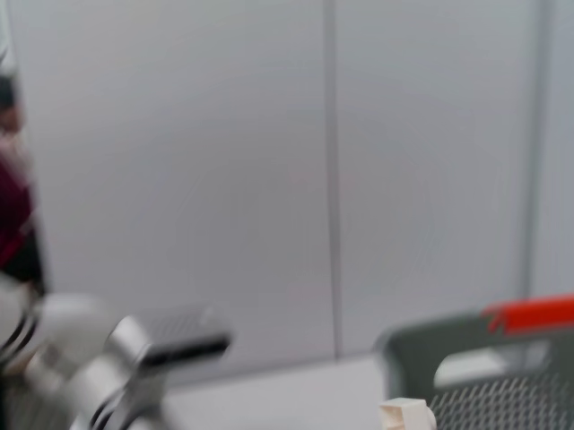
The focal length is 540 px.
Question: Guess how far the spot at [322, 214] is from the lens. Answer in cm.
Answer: 78.6 cm

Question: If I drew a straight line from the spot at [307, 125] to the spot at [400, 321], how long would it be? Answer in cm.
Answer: 33.5 cm

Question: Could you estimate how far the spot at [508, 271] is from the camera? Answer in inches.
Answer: 33.0 in

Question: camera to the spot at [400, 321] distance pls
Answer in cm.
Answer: 84.1 cm

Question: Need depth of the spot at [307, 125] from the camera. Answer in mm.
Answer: 751 mm

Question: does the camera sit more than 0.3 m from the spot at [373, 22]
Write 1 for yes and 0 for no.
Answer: 1

